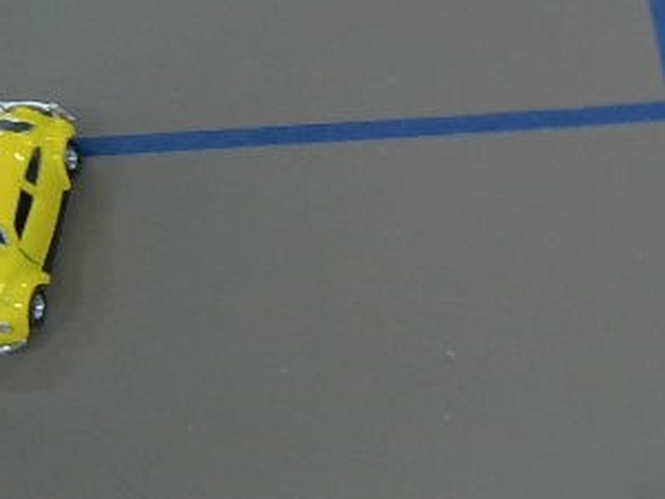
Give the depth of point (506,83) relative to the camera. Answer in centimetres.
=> About 45.6 cm.
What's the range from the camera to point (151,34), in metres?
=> About 0.490 m.
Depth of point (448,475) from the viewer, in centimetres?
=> About 39.0 cm.
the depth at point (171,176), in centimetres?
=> About 45.8 cm.
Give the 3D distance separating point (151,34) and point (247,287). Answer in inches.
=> About 5.5 in.
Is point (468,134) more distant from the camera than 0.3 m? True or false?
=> True.
